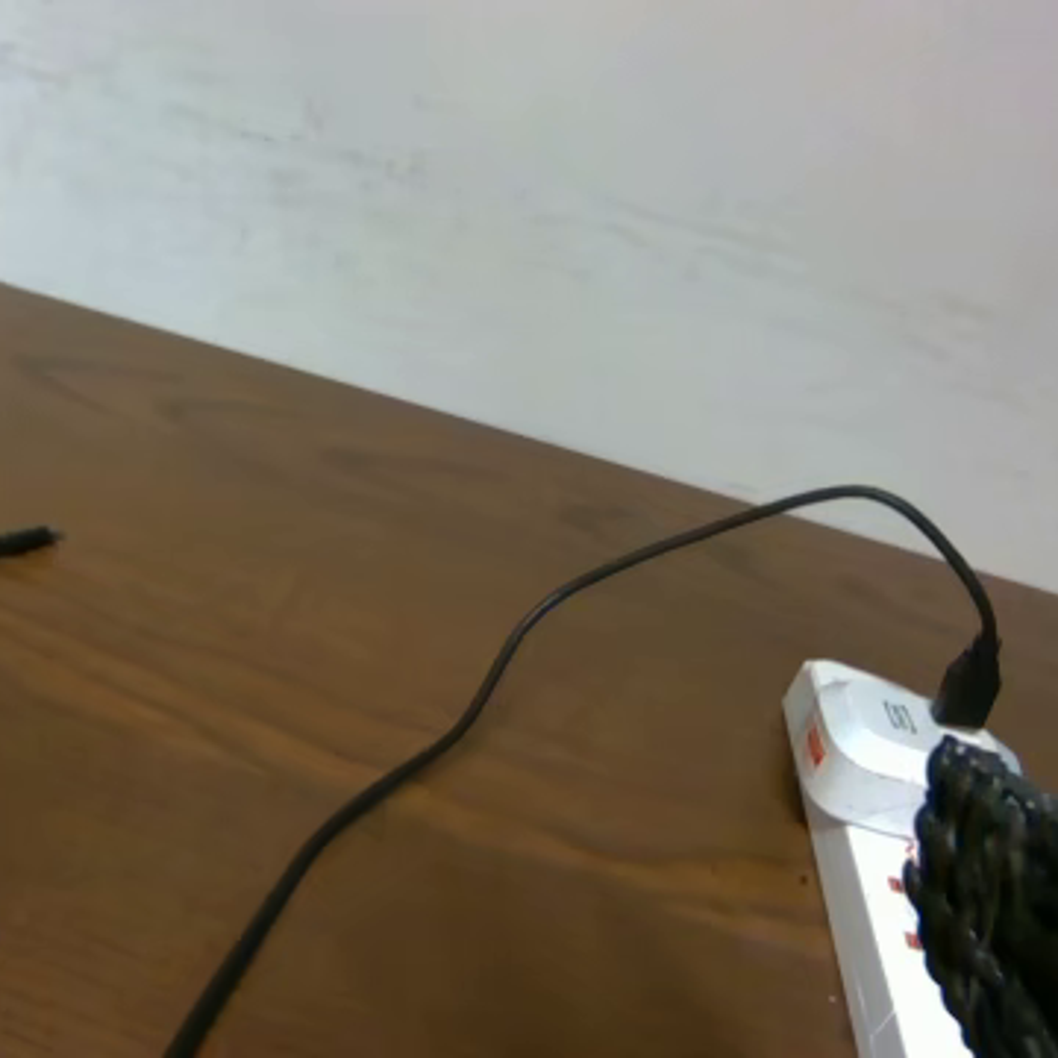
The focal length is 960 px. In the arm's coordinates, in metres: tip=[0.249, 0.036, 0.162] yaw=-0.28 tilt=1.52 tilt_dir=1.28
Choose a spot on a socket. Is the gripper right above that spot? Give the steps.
Socket: pixel (865, 780)
Spot straight below the gripper: below the picture
Gap right in the picture ≈ 0.178 m
Gap up in the picture ≈ 0.178 m
Picture right, in the arm's axes = (cos(yaw), sin(yaw)) = (cos(-0.28), sin(-0.28)) = (0.961, -0.276)
Picture up, in the arm's axes = (-sin(yaw), cos(yaw)) = (0.276, 0.961)
Move = gap right * picture right + gap up * picture up = 0.178 * (0.961, -0.276) + 0.178 * (0.276, 0.961) = (0.220, 0.122) m
Goal = tip + move = (0.249, 0.036) + (0.220, 0.122) = (0.469, 0.158) m
Length of the move = sqrt(0.220^2 + 0.122^2) = 0.252 m
Lined up (within 0.02 m)? 0.252 >= 0.02, so no
